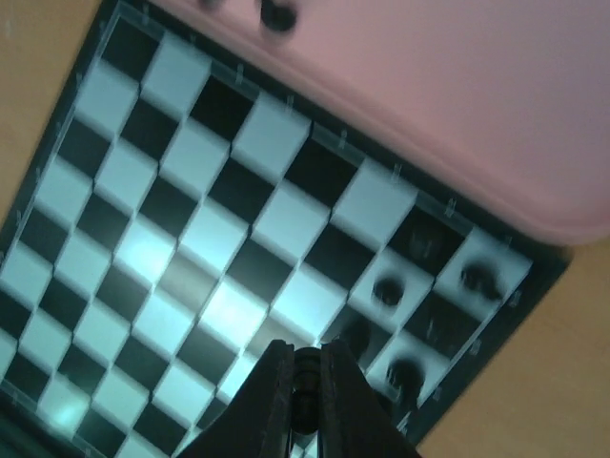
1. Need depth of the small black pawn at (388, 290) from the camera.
About 19.3 centimetres.
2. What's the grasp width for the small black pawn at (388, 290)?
Around 1.5 centimetres across.
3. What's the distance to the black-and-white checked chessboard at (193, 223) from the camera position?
Around 21.1 centimetres.
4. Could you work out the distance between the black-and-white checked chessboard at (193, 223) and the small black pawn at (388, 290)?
Around 11.3 centimetres.
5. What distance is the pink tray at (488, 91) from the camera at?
I'd say 18.6 centimetres.
